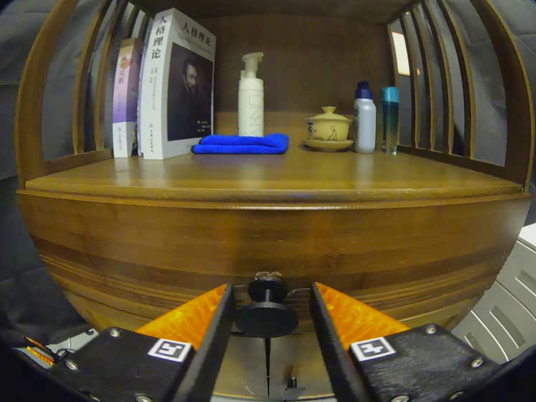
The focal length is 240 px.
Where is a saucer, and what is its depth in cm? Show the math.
Pixel: (326, 146)
Edge pixels: (305, 144), (350, 146)
Size in the image = √((350 − 305)² + (146 − 144)²) = 45 px
Physical size ≈ 7.4 cm
Depth = focal length × physical size ÷ size in the image = 240 × 7.4 ÷ 45 = 39.5 cm
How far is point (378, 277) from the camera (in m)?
0.154
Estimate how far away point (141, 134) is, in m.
0.281
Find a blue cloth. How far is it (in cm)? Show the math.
Pixel: (217, 143)
Edge pixels: (199, 143), (288, 143)
Size in the image = 288 − 199 = 89 px
Physical size ≈ 13.5 cm
Depth = focal length × physical size ÷ size in the image = 240 × 13.5 ÷ 89 = 36.4 cm
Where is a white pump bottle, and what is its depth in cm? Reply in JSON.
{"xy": [249, 84], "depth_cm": 35.3}
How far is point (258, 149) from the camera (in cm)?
32.9
